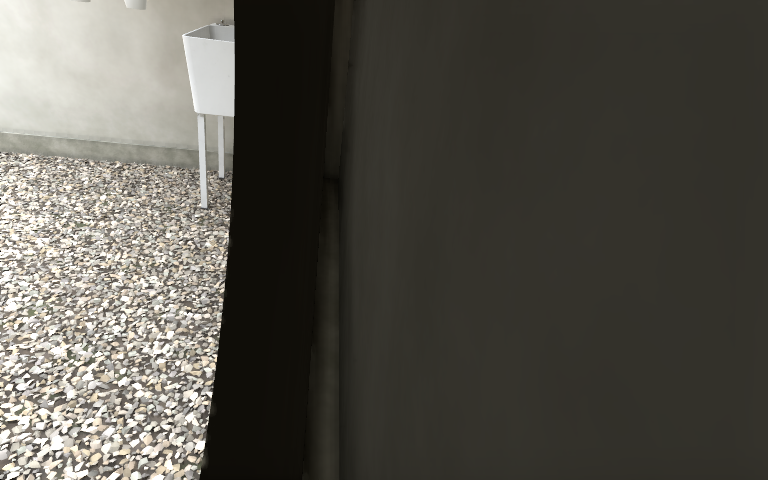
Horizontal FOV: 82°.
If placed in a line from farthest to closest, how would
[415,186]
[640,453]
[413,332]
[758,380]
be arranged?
1. [415,186]
2. [413,332]
3. [640,453]
4. [758,380]

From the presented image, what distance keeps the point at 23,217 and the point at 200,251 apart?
86.7 centimetres

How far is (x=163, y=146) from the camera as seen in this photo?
2725mm

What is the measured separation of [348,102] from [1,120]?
2092 mm

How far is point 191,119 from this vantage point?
266.2cm

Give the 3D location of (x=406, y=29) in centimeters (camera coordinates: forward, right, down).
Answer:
(59.0, 3.0, -28.3)

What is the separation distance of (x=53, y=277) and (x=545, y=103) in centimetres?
210.8

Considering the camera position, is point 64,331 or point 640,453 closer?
point 640,453

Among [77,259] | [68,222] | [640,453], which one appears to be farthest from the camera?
[68,222]

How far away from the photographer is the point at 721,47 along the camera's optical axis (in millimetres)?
110

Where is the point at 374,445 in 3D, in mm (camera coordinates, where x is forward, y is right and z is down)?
(623, -13, 292)

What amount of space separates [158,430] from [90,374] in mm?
330

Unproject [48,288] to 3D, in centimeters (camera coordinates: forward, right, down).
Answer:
(168.6, -128.9, 18.6)

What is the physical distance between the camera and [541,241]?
19.3 centimetres

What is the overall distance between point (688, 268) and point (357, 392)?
0.842 meters

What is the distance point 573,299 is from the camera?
0.166 m

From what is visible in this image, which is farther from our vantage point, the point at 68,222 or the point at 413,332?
the point at 68,222

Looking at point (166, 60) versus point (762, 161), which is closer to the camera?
point (762, 161)

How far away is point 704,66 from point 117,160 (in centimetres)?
318.3

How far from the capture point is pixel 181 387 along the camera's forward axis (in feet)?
4.580

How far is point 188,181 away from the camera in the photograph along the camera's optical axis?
8.704 ft

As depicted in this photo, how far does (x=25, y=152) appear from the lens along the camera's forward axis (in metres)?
2.663

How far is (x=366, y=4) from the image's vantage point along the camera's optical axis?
1.388 metres
